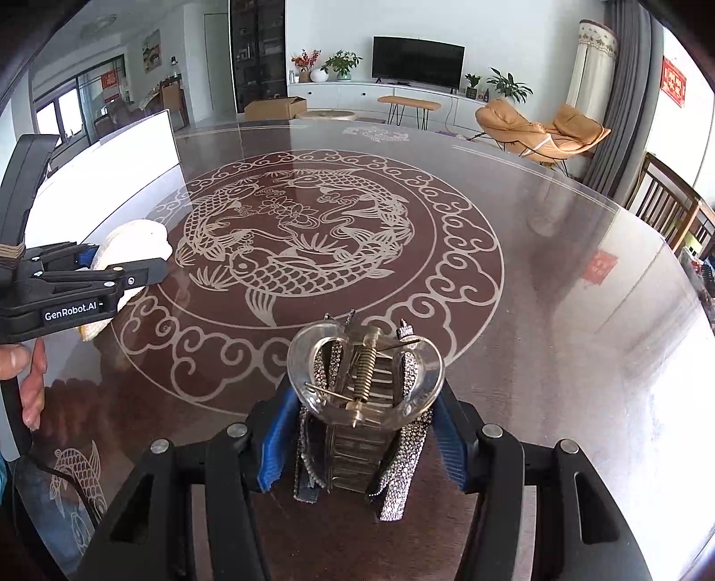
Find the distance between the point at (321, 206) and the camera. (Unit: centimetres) About 23 centimetres.
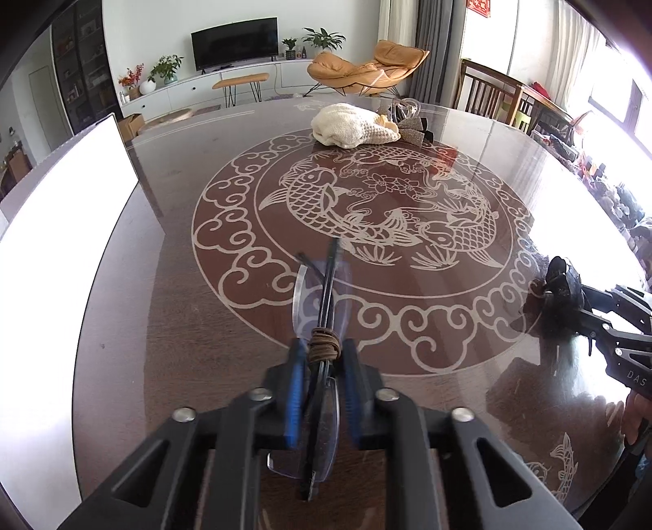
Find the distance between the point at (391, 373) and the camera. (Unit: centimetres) About 12 centimetres.
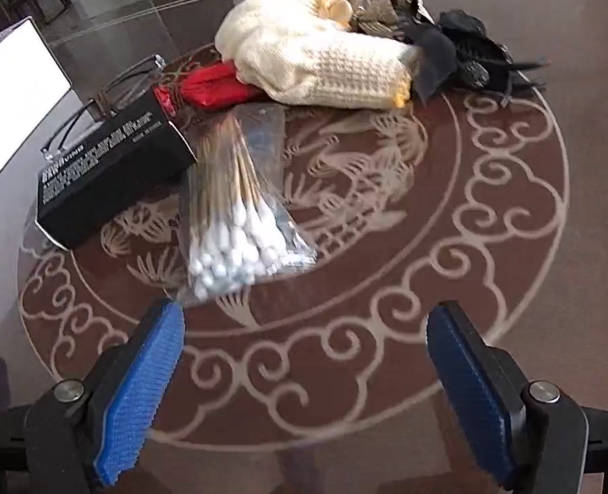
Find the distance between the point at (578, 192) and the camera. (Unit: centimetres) About 17 centimetres.
